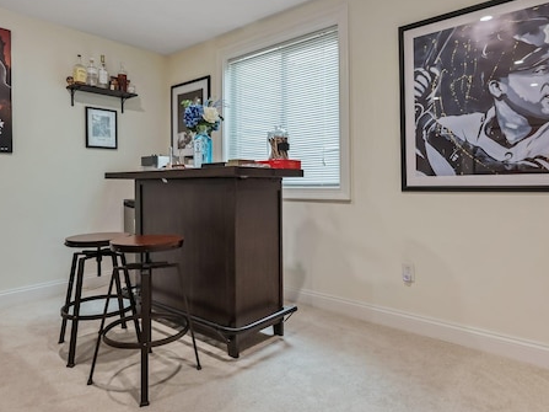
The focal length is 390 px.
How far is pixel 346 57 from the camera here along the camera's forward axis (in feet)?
9.35

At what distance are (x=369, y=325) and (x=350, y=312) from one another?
193 mm

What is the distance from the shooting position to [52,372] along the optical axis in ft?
6.76

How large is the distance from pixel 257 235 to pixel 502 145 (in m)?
1.48

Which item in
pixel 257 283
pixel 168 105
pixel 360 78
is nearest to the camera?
pixel 257 283

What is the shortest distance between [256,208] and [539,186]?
154 centimetres

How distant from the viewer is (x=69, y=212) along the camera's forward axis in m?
3.55

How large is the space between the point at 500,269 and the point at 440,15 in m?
1.57

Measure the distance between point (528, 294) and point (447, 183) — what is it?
74 cm

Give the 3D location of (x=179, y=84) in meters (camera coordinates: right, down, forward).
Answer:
(-1.02, -1.32, 4.17)

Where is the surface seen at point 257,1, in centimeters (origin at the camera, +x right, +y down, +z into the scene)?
(-14, -161, 302)

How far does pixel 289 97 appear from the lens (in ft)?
11.0

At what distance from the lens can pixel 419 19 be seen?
2513 mm

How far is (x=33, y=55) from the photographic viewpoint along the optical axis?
3260 mm

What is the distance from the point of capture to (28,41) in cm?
322

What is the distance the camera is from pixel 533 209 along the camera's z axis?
2186mm

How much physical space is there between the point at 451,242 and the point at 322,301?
1.08m

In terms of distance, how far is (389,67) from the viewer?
265 cm

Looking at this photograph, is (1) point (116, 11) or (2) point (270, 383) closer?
(2) point (270, 383)

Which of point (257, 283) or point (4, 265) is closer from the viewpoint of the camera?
point (257, 283)

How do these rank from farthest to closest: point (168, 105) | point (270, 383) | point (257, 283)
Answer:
point (168, 105) > point (257, 283) > point (270, 383)

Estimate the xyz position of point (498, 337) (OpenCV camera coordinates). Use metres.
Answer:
(1.27, 0.74, 2.32)

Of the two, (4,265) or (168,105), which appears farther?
(168,105)
